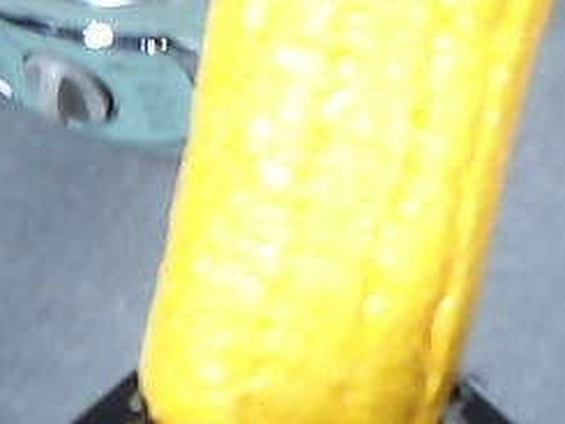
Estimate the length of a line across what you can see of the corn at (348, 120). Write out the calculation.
True size ~ 3.4 cm
Edges: (198, 91), (508, 151)
Apparent size = sqrt((508 - 198)**2 + (151 - 91)**2) = 316 px
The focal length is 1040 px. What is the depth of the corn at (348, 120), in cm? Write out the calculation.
Distance from the camera = focal length * true size / apparent size = 1040 * 3.4 / 316 = 11.2 cm
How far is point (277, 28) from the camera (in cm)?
10.7
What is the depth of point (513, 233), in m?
0.47
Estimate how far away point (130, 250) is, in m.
0.49
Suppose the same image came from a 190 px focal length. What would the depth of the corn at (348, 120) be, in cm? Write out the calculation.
Distance from the camera = focal length * true size / apparent size = 190 * 3.4 / 316 = 2.0 cm
